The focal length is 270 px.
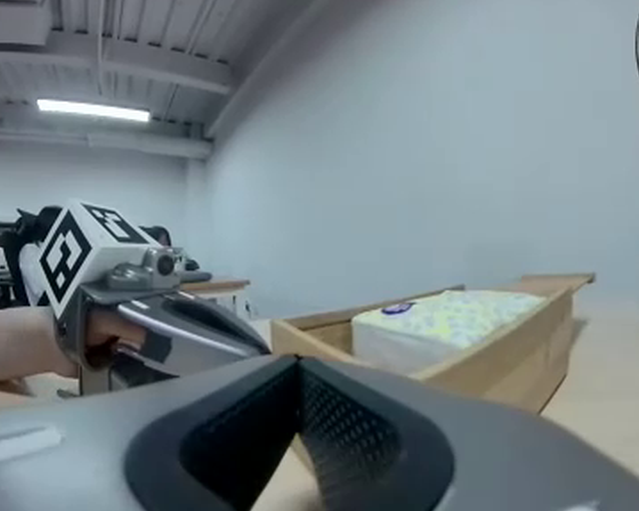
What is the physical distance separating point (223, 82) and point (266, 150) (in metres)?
0.70

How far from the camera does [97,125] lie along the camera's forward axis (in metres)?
1.70

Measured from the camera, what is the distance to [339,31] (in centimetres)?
106.4

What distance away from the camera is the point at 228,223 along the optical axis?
204.9 centimetres

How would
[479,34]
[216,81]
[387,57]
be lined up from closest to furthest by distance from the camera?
[479,34] → [387,57] → [216,81]

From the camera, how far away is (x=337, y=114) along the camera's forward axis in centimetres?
114.9

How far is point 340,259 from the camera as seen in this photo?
121.7 centimetres

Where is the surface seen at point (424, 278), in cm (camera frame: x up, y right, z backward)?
(-8.6, 37.6, -94.2)

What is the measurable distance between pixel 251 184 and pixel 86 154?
177.9cm

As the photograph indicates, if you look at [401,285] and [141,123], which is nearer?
[401,285]

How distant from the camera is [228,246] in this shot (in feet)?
6.80

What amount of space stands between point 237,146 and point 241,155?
9.9cm

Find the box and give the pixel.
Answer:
(527, 346)

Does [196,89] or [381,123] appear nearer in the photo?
[381,123]

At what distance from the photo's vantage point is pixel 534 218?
68.0 cm

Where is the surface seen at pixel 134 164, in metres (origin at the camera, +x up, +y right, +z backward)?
(0.864, -1.811, -2.187)

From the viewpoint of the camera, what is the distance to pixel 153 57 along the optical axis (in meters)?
1.33

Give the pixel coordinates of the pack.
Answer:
[454,316]

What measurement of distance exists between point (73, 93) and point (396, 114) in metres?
2.42
